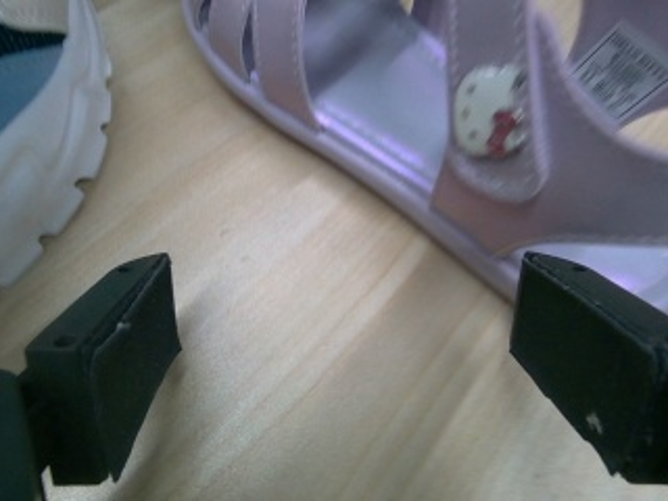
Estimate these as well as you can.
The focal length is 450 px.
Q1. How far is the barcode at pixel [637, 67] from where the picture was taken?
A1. 0.110 meters

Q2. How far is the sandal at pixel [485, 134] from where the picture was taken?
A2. 0.087 meters

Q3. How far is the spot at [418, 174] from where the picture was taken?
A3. 0.123 meters

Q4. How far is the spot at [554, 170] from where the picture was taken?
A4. 0.084 meters

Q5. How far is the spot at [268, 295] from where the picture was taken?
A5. 0.115 meters

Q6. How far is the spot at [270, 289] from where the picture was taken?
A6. 0.116 meters

